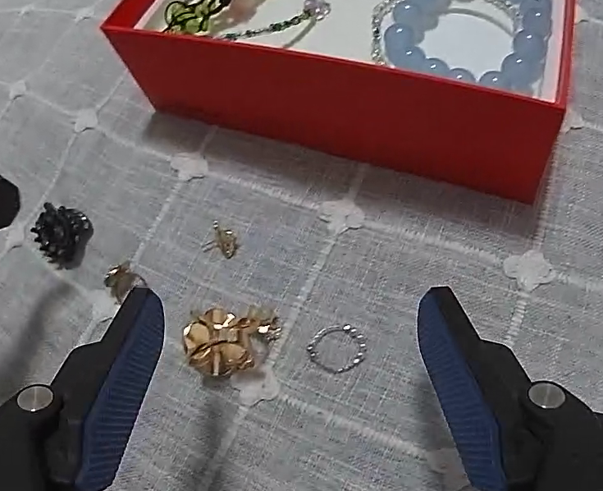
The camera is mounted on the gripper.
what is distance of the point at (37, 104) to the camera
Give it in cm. Around 25 cm.
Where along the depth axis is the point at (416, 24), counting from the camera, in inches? Around 7 in.
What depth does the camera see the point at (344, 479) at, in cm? Around 15 cm.
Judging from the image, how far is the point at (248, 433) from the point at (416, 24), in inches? Around 6 in.
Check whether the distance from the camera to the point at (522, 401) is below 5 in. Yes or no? Yes.
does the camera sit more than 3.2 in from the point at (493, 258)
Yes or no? Yes.
